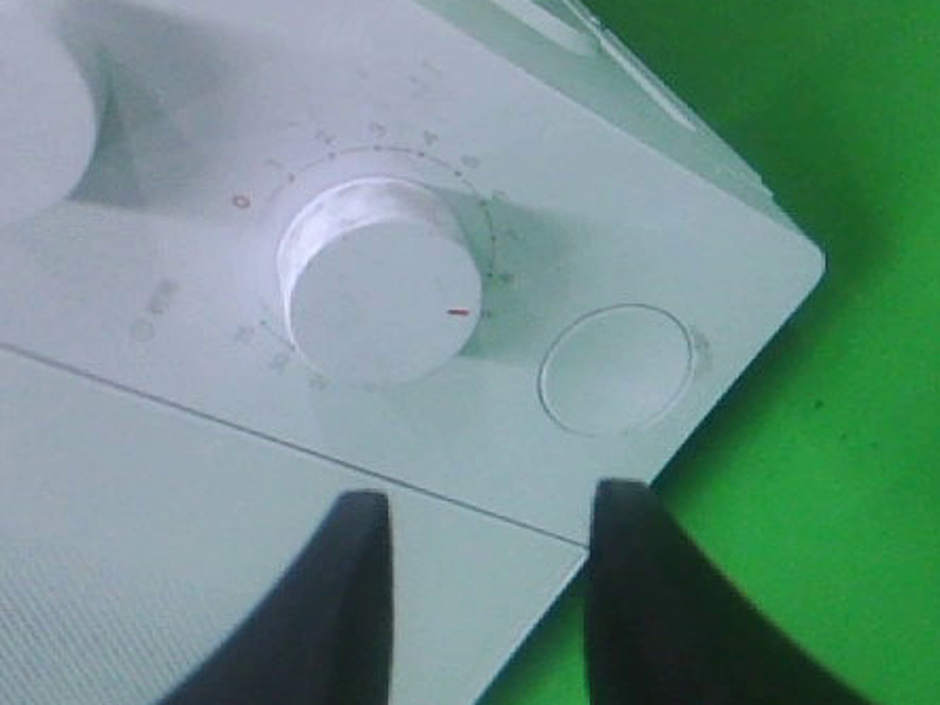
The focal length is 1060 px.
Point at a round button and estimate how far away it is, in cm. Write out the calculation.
Position in the image: (616, 370)
Endpoints: (542, 369), (692, 369)
Size in the image = 692 - 542 = 150 px
Real size: about 3.4 cm
Depth = focal length * real size / size in the image = 1060 * 3.4 / 150 = 24.0 cm
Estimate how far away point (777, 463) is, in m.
0.243
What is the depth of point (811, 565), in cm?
22.4
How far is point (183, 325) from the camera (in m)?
0.205
